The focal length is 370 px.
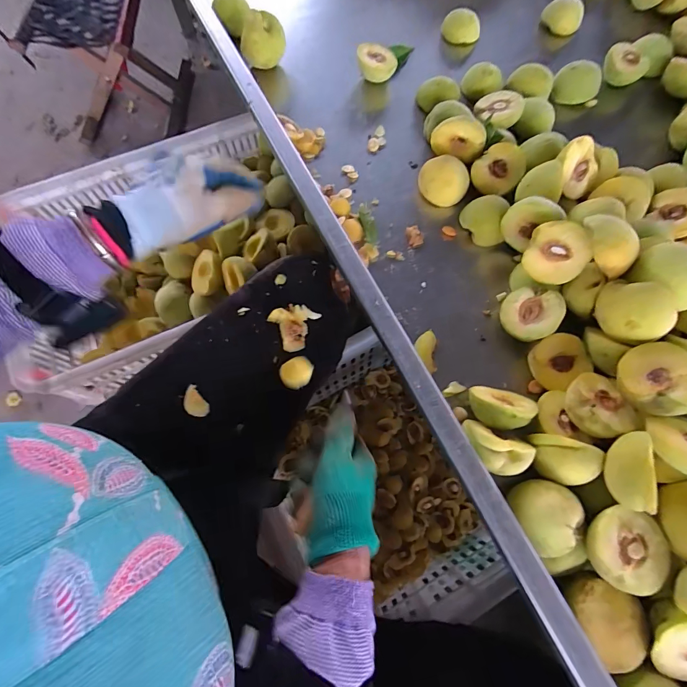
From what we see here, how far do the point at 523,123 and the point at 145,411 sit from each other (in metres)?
0.562

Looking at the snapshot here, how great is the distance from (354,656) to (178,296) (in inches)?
18.29

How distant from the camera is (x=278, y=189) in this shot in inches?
20.66

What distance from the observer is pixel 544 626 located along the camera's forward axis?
0.256 m

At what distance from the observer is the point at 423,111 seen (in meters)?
0.476

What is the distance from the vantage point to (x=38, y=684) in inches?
5.70

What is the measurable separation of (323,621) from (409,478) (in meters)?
0.374

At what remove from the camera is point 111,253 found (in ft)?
0.977

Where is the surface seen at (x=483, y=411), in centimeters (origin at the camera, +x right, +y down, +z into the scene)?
(12.1, 5.9, 31.4)

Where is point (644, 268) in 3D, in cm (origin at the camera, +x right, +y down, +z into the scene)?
(26.6, -6.6, 32.3)

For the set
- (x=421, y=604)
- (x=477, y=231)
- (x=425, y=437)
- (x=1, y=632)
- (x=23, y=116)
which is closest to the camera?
(x=1, y=632)

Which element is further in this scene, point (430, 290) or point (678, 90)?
point (678, 90)

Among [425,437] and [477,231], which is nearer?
[477,231]

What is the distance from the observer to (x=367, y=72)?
473mm

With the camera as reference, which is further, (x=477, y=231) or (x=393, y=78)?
(x=393, y=78)

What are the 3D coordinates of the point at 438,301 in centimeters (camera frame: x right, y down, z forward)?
(10.1, -4.4, 38.8)

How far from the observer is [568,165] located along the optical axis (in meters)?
0.378

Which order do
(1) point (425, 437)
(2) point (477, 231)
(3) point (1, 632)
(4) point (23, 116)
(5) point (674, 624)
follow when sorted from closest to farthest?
1. (3) point (1, 632)
2. (5) point (674, 624)
3. (2) point (477, 231)
4. (1) point (425, 437)
5. (4) point (23, 116)

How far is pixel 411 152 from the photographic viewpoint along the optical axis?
0.453 meters

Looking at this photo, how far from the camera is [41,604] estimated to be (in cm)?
15.7

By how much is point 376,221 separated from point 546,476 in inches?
11.78

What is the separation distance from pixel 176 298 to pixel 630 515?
554 mm

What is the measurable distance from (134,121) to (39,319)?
3.179 ft
